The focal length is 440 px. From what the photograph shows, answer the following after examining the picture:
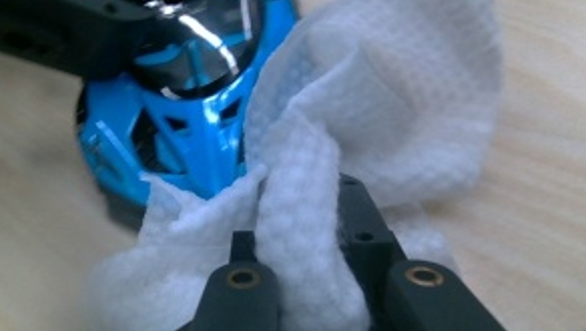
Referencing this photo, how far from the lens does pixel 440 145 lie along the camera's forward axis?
0.097m

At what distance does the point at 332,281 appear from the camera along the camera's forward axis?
0.071 metres

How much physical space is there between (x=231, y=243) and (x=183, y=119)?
4.3 cm

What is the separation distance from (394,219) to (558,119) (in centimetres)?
6.7

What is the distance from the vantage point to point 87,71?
10.9cm

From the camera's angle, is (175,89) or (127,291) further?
(175,89)

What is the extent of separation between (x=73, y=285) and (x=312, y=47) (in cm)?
8.6

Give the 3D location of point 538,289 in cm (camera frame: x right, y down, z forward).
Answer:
(5.8, 2.9, 10.4)

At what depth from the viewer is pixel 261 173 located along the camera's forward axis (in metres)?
0.087

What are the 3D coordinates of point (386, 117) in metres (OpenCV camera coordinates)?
(0.020, -0.010, 0.095)

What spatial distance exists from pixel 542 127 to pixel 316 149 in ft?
0.257

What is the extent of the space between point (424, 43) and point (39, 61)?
0.089m

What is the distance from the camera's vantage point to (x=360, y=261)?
75 mm

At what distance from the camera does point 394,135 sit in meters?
0.096

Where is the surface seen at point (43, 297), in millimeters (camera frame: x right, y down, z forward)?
(-66, 35, 110)

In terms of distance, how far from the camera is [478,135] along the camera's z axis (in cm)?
9.8

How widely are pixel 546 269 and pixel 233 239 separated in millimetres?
77

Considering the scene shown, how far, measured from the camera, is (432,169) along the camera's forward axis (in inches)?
3.78

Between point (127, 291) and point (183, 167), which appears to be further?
point (183, 167)

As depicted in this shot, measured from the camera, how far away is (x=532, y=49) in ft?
0.471

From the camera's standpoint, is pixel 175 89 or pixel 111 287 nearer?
pixel 111 287
